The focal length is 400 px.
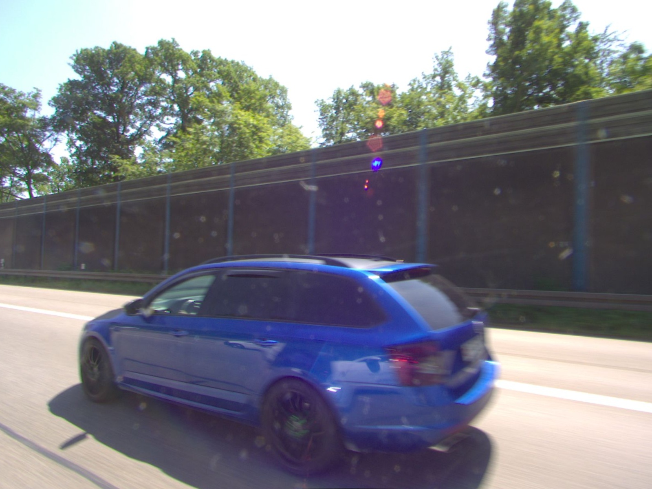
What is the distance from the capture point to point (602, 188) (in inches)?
353

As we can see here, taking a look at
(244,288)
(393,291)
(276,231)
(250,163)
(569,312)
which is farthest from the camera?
(250,163)

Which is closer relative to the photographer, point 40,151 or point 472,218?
point 472,218

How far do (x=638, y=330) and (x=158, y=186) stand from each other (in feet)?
60.4

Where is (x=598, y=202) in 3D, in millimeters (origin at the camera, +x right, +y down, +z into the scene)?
(6328, -929, 8967)

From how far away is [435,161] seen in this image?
11.4 meters

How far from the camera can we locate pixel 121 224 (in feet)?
66.9

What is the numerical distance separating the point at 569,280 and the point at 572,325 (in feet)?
5.19

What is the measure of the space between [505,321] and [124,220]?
1828 cm

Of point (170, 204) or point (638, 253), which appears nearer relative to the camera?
point (638, 253)

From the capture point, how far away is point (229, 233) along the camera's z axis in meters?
16.1

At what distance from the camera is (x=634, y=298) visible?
24.0 ft

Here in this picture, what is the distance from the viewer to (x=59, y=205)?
24.4 m

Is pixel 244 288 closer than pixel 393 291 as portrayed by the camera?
No

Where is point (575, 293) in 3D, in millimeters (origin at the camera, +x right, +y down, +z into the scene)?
(5093, 953, 7883)

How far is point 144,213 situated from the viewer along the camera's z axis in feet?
63.6

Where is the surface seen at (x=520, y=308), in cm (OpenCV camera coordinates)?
(451, 143, 903)

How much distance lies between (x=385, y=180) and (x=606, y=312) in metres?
6.62

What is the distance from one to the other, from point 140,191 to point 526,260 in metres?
17.3

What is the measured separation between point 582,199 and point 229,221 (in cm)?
1206

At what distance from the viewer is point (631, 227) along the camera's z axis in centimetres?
862

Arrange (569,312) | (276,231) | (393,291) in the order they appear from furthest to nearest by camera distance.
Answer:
1. (276,231)
2. (569,312)
3. (393,291)

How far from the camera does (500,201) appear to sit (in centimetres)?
1025
